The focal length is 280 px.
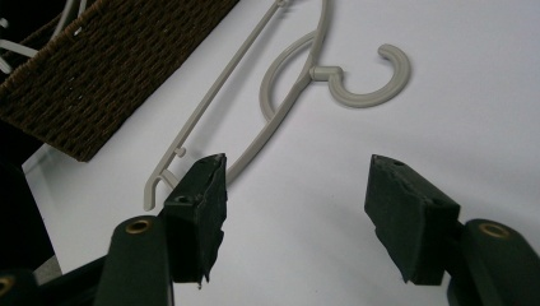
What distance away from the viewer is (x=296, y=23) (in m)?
0.331

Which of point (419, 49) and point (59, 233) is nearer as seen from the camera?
point (419, 49)

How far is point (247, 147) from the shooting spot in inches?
9.59

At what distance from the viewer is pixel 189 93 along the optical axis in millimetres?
361

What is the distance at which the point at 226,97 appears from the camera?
1.036 ft

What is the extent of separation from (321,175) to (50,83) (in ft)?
1.110

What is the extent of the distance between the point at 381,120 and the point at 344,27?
0.435 ft

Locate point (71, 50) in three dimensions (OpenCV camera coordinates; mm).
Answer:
(-238, -123, 330)

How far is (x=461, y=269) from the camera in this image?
0.211 ft

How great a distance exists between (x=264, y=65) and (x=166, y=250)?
0.283m

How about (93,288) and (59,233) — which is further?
(59,233)

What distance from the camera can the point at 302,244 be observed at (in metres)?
0.182

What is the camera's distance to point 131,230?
0.066 metres

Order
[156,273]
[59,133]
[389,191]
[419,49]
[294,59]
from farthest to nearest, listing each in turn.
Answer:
[59,133] > [294,59] > [419,49] > [389,191] > [156,273]

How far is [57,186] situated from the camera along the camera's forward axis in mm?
389

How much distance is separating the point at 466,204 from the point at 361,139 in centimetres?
7.7

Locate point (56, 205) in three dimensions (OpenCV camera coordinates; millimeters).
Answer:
(-280, 70, 361)
